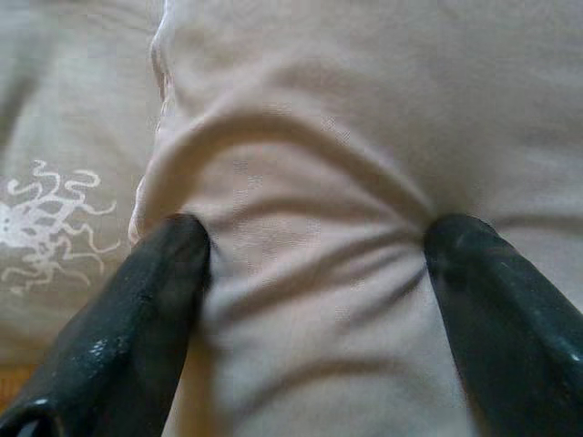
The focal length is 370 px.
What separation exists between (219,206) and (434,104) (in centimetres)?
5.8

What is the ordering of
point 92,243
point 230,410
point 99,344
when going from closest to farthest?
point 99,344 → point 230,410 → point 92,243

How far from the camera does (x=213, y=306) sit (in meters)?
0.089

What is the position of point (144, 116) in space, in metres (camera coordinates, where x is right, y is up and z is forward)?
(-0.071, 0.049, 0.173)

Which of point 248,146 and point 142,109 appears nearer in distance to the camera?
point 248,146

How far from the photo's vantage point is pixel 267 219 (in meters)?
0.090

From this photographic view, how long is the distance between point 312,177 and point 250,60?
3.3 cm

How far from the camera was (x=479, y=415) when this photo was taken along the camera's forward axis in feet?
0.261

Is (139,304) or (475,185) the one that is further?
(475,185)

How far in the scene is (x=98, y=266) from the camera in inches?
6.52

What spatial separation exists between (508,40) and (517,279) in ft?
0.188

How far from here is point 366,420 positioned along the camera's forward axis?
0.079m

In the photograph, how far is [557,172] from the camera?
0.310ft

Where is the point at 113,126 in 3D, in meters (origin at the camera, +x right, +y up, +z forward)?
(-0.085, 0.043, 0.171)

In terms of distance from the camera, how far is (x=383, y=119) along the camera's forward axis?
8.6 cm

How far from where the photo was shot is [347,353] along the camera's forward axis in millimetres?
82

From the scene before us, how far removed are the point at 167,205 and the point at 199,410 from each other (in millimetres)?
54

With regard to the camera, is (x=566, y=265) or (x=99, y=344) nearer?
(x=99, y=344)

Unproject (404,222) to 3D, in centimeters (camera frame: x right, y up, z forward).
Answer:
(2.8, -0.1, 9.3)

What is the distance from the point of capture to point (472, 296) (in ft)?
0.250

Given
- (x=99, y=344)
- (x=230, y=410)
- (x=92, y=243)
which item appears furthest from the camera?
(x=92, y=243)

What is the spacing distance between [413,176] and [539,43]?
43 millimetres
